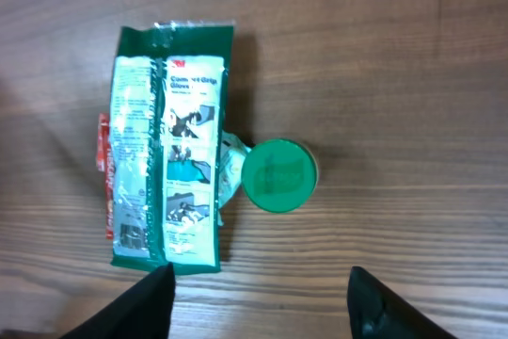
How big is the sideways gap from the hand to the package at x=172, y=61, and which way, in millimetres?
Left by 95 mm

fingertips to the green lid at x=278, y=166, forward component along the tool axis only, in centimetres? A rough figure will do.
Roughly 17 cm

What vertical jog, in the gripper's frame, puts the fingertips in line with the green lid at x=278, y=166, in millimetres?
Down by 38 mm

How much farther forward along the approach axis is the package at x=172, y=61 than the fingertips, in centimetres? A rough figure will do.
Roughly 27 cm

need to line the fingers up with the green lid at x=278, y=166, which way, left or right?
Right

